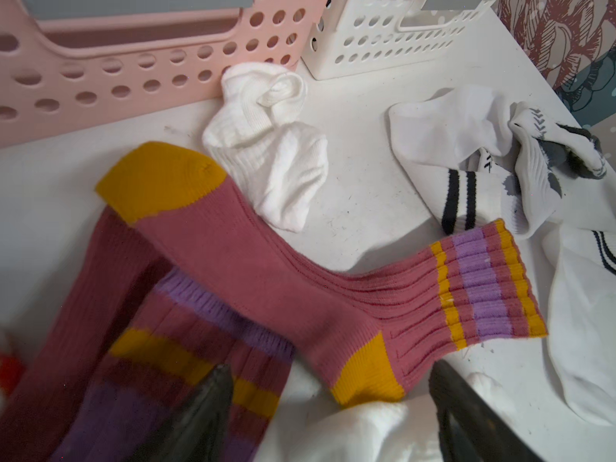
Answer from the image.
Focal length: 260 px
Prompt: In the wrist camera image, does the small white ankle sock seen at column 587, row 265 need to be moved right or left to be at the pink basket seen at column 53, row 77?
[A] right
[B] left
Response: [B] left

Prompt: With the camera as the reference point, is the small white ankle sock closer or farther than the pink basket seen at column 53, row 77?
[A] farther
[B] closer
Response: [A] farther

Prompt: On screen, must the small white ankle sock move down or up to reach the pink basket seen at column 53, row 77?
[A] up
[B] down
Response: [A] up

